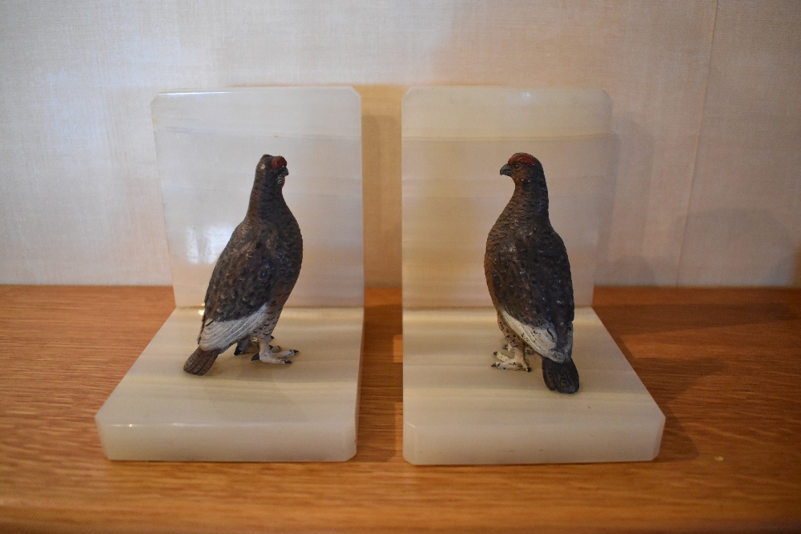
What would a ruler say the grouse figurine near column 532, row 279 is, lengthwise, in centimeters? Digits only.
9.7
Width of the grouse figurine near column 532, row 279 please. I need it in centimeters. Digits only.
3.4
